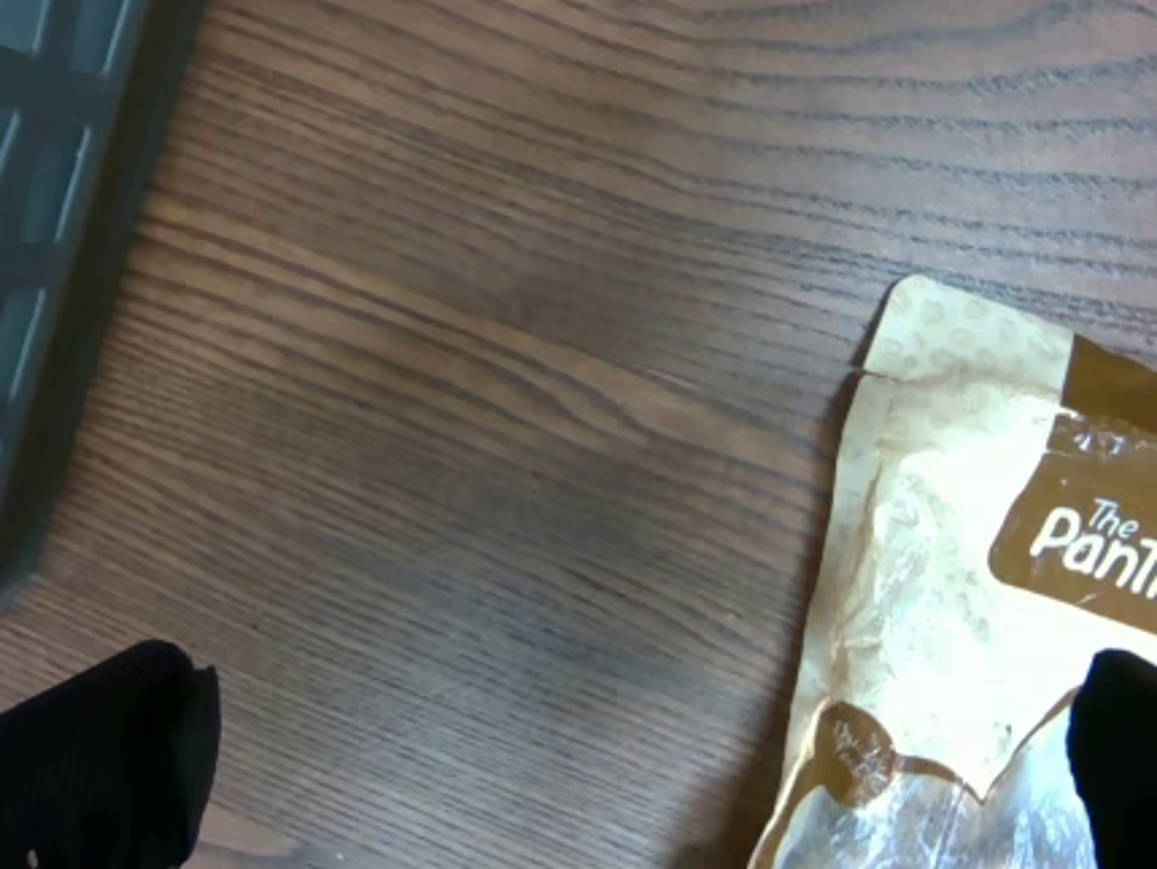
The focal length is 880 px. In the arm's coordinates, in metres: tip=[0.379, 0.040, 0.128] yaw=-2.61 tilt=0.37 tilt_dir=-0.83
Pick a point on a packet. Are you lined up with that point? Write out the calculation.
Packet: at (1088, 506)
Spot straight below the gripper: (661, 463)
Offset right in the image ≈ 0.101 m
Offset up in the image ≈ -0.004 m
Image right, in the arm's axes = (cos(yaw), sin(yaw)) = (cos(-2.61), sin(-2.61)) = (-0.862, -0.507)
Image up, in the arm's axes = (-sin(yaw), cos(yaw)) = (0.507, -0.862)
Move = offset right × image right + offset up × image up = 0.101 × (-0.862, -0.507) + (-0.004) × (0.507, -0.862) = (-0.089, -0.048) m
Goal = tip + move = (0.379, 0.040) + (-0.089, -0.048) = (0.290, -0.008) m
Length of the move = √((-0.089)² + (-0.048)²) = 0.101 m
Lined up (within 0.02 m)? 0.101 ≥ 0.02, so no
